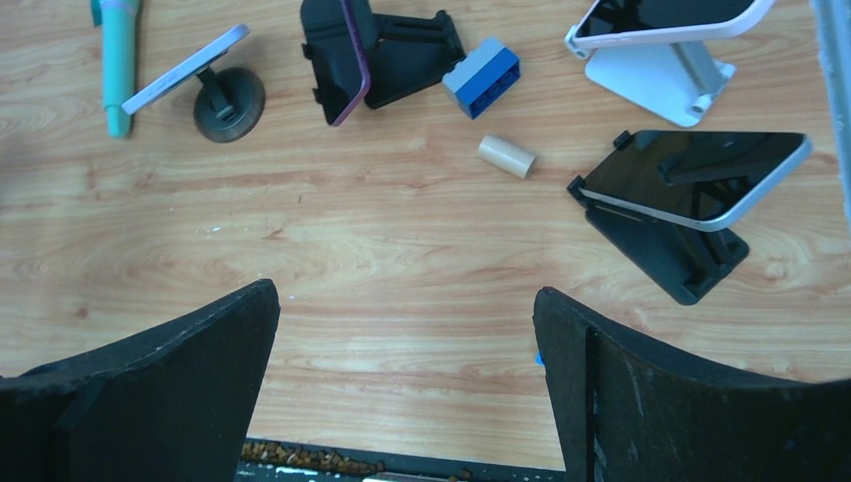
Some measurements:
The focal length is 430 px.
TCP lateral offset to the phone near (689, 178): 0.170 m to the right.
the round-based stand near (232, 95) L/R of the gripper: Left.
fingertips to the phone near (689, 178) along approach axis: 0.115 m.
